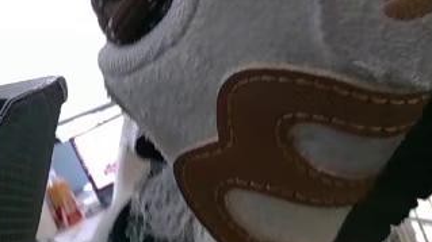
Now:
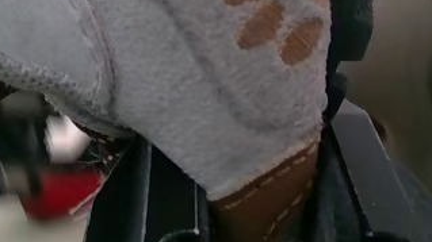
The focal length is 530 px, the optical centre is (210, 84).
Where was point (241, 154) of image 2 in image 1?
moved
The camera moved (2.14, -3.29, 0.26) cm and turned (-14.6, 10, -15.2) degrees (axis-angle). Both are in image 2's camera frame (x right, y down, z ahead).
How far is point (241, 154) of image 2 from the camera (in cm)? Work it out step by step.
In image 1: it moved, so can't triangulate
Estimated depth ~ 6.4 cm
